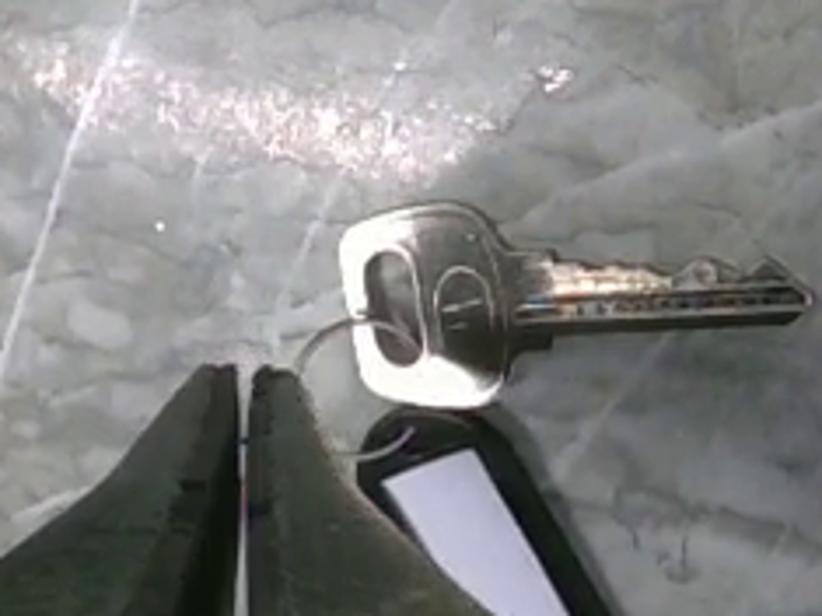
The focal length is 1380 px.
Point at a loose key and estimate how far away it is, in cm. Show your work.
Pixel: (561, 292)
Edge pixels: (344, 306), (809, 306)
Size in pixels = 809 - 344 = 465 px
Actual size ~ 5.5 cm
Depth = focal length * actual size / size in pixels = 1380 * 5.5 / 465 = 16.3 cm
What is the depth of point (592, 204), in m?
0.155
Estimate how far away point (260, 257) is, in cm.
17.6
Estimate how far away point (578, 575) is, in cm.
16.8
